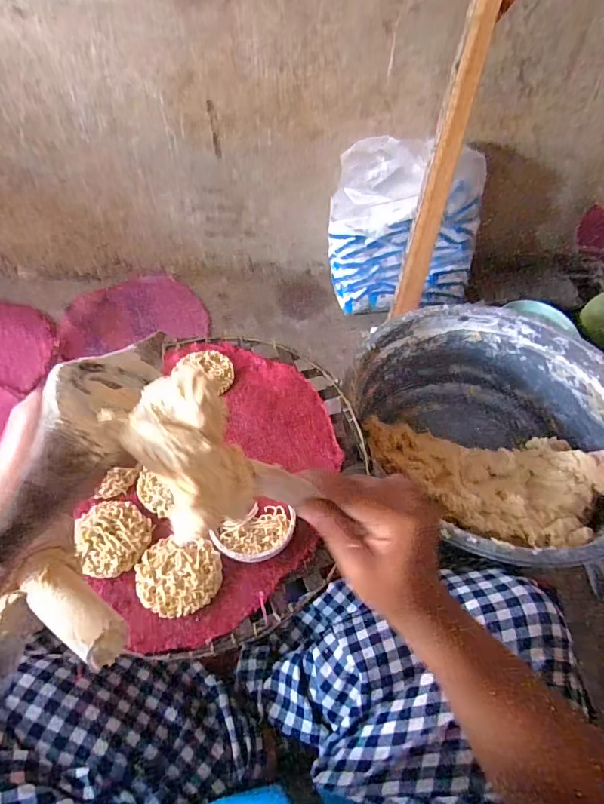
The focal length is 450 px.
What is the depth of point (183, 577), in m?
0.424
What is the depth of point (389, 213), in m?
0.786
